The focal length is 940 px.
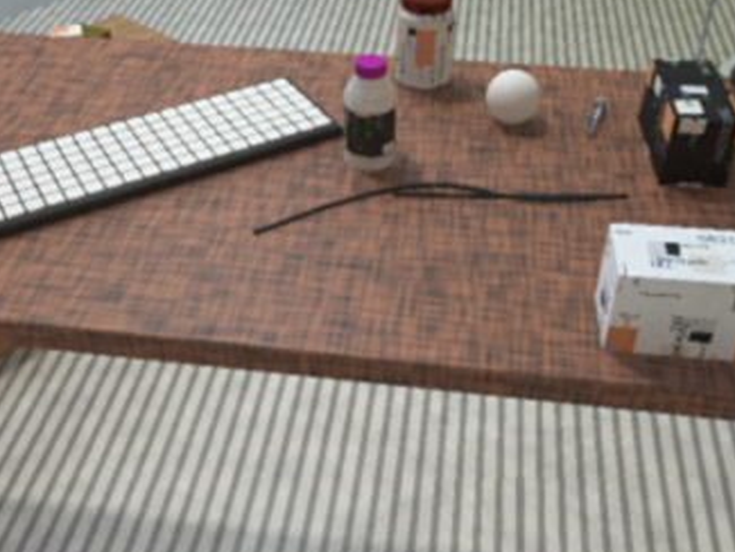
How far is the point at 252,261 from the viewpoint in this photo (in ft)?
2.725

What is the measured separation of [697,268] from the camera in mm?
705

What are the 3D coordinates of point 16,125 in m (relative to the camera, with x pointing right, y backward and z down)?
(-0.382, -1.008, -0.165)

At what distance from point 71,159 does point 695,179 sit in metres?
0.615

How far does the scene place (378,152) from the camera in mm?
933

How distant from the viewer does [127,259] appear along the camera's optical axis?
0.831 metres

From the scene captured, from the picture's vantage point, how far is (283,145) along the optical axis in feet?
3.144

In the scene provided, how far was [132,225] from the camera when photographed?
34.26 inches

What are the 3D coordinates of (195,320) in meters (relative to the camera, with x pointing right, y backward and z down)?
(-0.142, -0.770, 0.035)

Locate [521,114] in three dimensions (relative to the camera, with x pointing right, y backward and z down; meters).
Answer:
(0.161, -0.987, -0.171)

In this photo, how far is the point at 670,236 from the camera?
0.735m

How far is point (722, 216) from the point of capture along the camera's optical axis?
889mm

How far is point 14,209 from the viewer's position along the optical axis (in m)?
0.859
